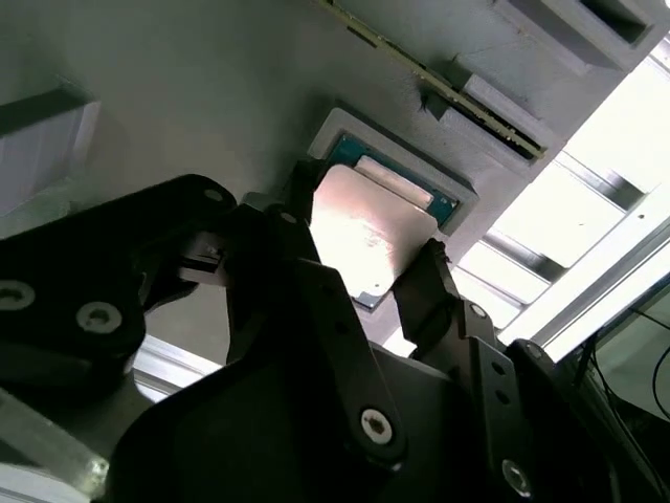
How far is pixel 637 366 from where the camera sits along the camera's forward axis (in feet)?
3.779

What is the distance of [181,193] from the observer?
0.327ft

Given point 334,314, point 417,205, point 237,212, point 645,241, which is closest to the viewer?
point 334,314

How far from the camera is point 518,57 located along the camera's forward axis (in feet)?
0.417

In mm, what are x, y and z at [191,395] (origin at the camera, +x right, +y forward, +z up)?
(-22, 63, -22)

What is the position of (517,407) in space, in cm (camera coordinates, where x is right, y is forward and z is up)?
(3.7, 8.3, -3.2)

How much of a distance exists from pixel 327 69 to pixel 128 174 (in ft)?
0.268

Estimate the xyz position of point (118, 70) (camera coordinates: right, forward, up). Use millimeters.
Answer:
(-69, 133, 58)

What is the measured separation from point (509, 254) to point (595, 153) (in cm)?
4.8

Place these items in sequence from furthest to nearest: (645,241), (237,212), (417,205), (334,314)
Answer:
(645,241), (417,205), (237,212), (334,314)

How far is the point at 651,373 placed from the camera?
116.4 centimetres

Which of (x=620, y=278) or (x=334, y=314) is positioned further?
(x=620, y=278)

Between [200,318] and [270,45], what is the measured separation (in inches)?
4.63

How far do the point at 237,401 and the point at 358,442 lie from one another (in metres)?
0.020

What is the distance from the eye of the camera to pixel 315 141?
0.429 ft

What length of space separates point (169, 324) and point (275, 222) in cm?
11.0

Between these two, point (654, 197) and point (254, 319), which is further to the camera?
point (654, 197)

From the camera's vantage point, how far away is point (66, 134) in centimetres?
13.3

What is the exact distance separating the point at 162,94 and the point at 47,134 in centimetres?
3.6

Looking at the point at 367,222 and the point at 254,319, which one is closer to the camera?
the point at 254,319

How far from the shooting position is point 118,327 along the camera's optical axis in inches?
2.53

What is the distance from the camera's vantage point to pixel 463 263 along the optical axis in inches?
6.86

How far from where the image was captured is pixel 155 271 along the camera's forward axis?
0.091m
